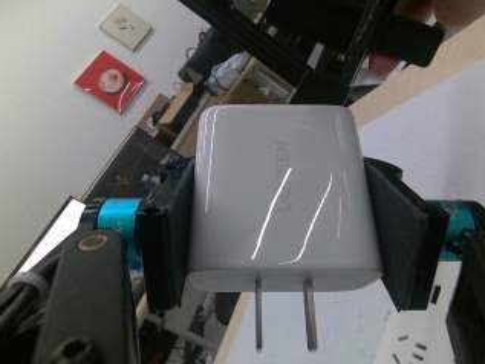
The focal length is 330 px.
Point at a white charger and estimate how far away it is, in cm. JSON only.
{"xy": [285, 231], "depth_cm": 8.6}
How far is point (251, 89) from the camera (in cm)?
282.9
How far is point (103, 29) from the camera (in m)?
3.362
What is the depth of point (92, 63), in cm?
326.5
